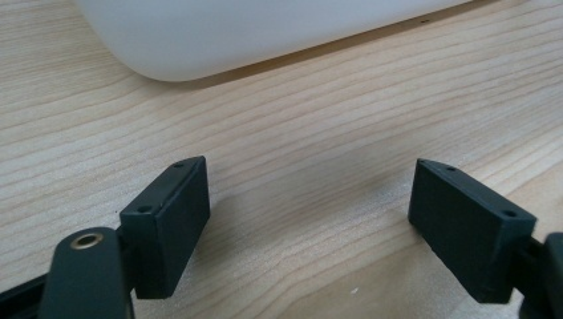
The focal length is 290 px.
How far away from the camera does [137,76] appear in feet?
0.453

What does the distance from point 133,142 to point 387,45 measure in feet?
0.431

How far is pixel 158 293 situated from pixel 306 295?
0.160 feet

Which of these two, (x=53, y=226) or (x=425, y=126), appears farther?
(x=425, y=126)

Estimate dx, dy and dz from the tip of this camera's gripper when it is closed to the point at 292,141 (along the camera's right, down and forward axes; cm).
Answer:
(-0.5, -1.5, 0.8)

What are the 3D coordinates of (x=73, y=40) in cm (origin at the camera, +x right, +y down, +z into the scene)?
(-11.0, -6.3, 15.1)

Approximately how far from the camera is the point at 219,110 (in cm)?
12.9

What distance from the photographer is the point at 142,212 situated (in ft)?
0.210

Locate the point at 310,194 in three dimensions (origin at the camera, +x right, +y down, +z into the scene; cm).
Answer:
(1.1, 1.3, 11.1)

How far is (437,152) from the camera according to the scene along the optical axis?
119mm

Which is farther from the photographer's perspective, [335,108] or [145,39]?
[335,108]

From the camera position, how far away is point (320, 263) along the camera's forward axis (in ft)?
0.325

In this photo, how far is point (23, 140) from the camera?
121 mm

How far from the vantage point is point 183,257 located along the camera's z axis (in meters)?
0.074

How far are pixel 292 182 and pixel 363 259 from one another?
3.8 centimetres

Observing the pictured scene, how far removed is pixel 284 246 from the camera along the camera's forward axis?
0.334ft

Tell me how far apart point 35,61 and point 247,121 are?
11.4cm

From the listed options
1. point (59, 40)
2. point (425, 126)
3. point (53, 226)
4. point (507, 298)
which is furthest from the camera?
point (59, 40)

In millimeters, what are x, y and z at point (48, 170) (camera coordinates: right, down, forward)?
(-93, 4, 114)

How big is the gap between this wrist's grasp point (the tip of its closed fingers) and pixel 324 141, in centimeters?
1.9

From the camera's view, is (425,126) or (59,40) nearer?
(425,126)

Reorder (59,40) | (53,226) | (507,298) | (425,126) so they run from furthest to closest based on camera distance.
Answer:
(59,40) → (425,126) → (53,226) → (507,298)

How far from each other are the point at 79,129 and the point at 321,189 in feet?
0.350

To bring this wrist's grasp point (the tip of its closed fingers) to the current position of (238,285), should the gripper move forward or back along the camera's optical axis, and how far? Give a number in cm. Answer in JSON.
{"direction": "back", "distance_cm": 1.8}

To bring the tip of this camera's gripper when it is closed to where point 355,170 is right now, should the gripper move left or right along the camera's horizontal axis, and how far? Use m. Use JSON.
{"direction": "right", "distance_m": 0.020}

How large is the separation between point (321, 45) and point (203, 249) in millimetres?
113

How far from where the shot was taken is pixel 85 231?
6.3 cm
